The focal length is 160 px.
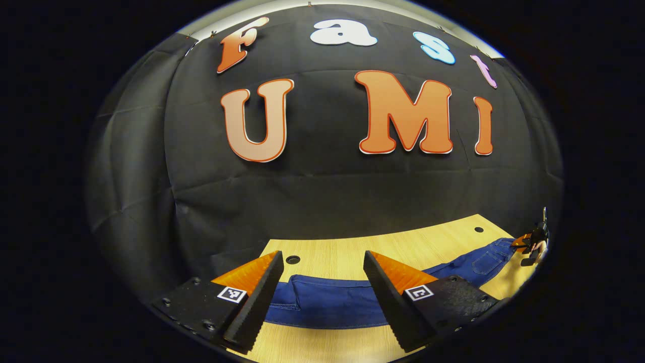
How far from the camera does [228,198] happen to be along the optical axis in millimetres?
583

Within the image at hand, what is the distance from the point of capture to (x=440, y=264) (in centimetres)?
38.9

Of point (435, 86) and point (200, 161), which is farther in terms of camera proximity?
point (200, 161)

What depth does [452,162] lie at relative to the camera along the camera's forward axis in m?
0.468

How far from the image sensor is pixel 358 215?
1.993ft

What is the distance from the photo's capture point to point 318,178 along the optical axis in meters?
0.551

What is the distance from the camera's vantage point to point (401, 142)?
1.494 ft

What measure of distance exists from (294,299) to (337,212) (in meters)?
0.389

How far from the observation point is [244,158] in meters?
0.546

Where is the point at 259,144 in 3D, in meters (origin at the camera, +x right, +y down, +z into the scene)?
(-0.213, -0.152, 0.509)

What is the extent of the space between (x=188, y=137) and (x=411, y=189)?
36.00 inches

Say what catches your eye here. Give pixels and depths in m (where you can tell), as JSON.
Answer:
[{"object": "jeans", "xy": [327, 302], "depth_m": 0.343}, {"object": "black wall", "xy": [322, 201], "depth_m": 0.590}, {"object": "table", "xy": [342, 254], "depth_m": 0.573}, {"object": "back pocket", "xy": [486, 259]}]

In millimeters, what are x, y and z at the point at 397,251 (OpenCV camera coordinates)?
(303, 306, 542)

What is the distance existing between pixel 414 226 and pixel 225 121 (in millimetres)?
943

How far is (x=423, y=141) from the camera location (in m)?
0.439

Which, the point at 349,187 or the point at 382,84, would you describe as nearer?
the point at 382,84

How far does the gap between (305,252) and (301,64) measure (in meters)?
0.784
